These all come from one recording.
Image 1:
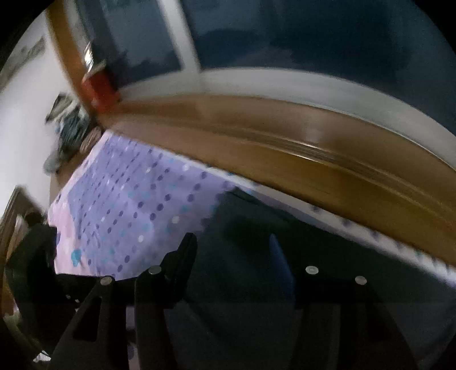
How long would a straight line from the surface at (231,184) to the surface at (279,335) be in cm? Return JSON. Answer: {"value_cm": 18.1}
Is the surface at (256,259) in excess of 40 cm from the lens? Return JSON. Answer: {"value": false}
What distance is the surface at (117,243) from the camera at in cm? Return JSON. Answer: {"value_cm": 20.6}
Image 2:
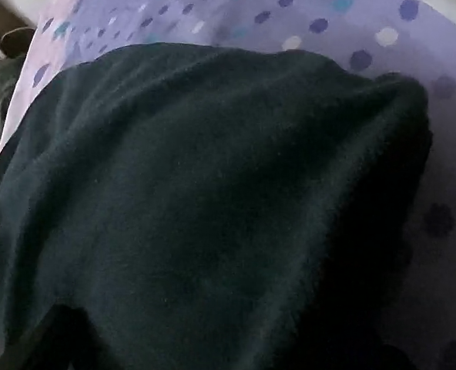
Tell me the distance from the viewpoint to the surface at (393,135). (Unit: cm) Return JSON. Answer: {"value_cm": 9.0}
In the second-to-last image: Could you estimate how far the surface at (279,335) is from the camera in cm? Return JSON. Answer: {"value_cm": 10.9}
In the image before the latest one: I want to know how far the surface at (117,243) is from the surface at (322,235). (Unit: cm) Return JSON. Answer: {"value_cm": 26.5}
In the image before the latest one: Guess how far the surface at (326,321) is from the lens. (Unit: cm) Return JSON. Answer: {"value_cm": 4.6}
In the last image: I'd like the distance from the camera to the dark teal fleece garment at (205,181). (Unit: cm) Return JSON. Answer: {"value_cm": 9.5}
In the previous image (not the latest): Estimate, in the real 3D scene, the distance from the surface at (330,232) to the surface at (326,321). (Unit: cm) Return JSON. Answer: {"value_cm": 12.9}
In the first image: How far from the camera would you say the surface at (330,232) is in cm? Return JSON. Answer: {"value_cm": 15.6}
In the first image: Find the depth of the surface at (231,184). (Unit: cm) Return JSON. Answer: {"value_cm": 22.1}
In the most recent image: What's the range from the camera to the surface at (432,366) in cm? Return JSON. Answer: {"value_cm": 8.6}
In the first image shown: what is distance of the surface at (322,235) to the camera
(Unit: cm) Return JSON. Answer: {"value_cm": 15.5}
